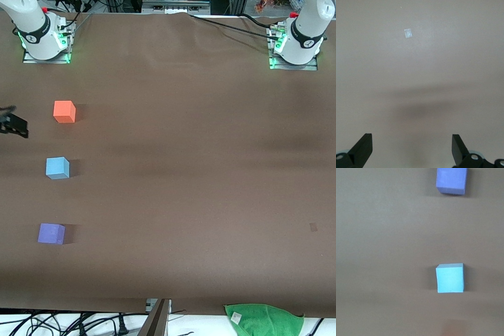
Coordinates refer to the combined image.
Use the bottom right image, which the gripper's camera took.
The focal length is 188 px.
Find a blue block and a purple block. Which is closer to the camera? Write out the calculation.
Blue block: pixel (450, 278), depth ≈ 42.8 cm
Purple block: pixel (452, 176), depth ≈ 38.5 cm
Comparison: 38.5 < 42.8
Answer: purple block
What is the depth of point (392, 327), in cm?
54.7
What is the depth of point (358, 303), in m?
0.541
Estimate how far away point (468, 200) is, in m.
0.446
